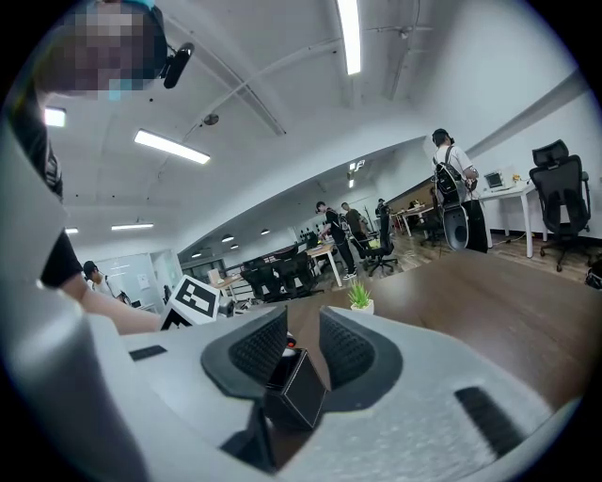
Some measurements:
[request] Next: point (303, 288) or point (219, 248), which is closer to the camera? Tell me briefly.
[reply] Should be point (303, 288).
[request] Which one is more distant from the lens: point (196, 210) or point (419, 196)? Tell me briefly.
[reply] Point (196, 210), it's more distant.
[request] Relative to the camera, is point (239, 289) farther off than point (330, 171)?
[reply] yes
[request] What's the depth to point (204, 224) in cm? Tell me briefly.
[reply] I'd estimate 387 cm.
[request] distance point (330, 171) and point (239, 289)
Report lengths in cm. Tell me briefly.
[reply] About 416 cm, straight-line.
[request] So how far is point (303, 288) from point (419, 196) in cm? Tell me briefly.
[reply] Estimated: 416 cm.
